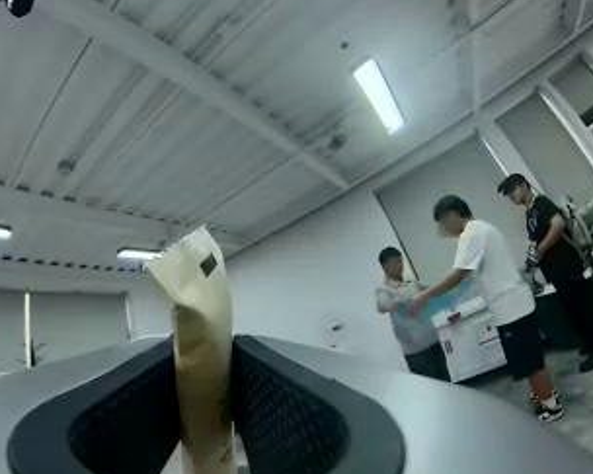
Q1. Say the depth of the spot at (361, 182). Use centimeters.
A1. 416.3 centimeters

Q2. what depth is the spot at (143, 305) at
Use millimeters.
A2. 4611 millimeters

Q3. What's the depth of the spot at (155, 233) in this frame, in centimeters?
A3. 325.5 centimeters

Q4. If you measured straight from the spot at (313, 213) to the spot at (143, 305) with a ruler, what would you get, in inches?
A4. 127.7 inches

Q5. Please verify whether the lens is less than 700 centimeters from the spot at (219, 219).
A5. Yep

